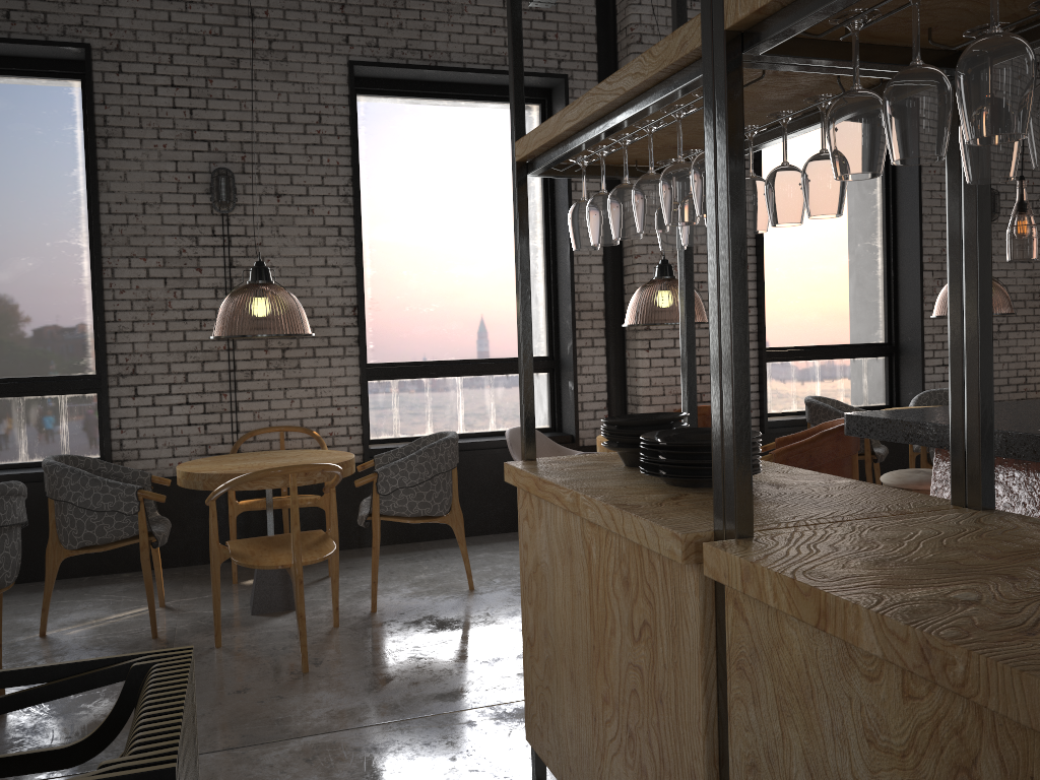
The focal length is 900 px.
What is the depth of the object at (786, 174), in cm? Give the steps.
Edges: (782, 112), (793, 226)
Real span ≈ 28.0 cm
Span in the image = √((793 - 782)² + (226 - 112)²) = 115 px
Distance = focal length · real span / span in the image = 900 · 28.0 / 115 = 219.1 cm
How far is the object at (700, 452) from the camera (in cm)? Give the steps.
Edges: (639, 452), (760, 452)
Real span ≈ 31.1 cm
Span in the image = 760 - 639 = 121 px
Distance = focal length · real span / span in the image = 900 · 31.1 / 121 = 231.3 cm
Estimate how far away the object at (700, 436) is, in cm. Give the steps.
Edges: (641, 436), (760, 436)
Real span ≈ 30.5 cm
Span in the image = 760 - 641 = 119 px
Distance = focal length · real span / span in the image = 900 · 30.5 / 119 = 230.7 cm
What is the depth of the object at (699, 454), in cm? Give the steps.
Edges: (640, 454), (760, 457)
Real span ≈ 30.9 cm
Span in the image = √((760 - 640)² + (457 - 454)²) = 120 px
Distance = focal length · real span / span in the image = 900 · 30.9 / 120 = 231.8 cm
